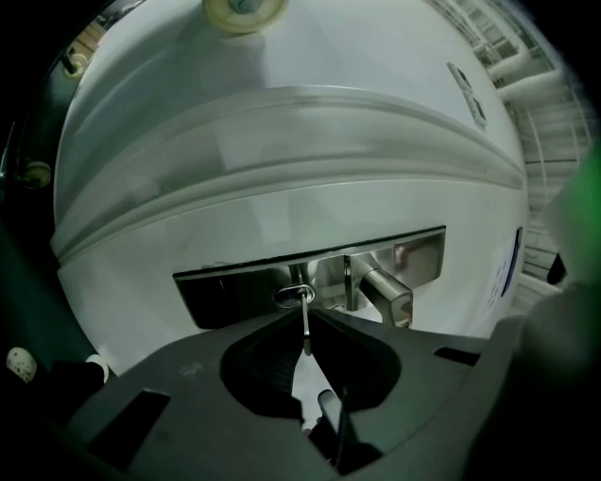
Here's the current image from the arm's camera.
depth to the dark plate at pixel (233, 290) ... 11.6 centimetres
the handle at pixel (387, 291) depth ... 9.1 centimetres
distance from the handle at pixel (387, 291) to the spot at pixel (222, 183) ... 15.7 centimetres
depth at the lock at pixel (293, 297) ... 12.0 centimetres
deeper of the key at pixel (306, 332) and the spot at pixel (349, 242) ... the spot at pixel (349, 242)
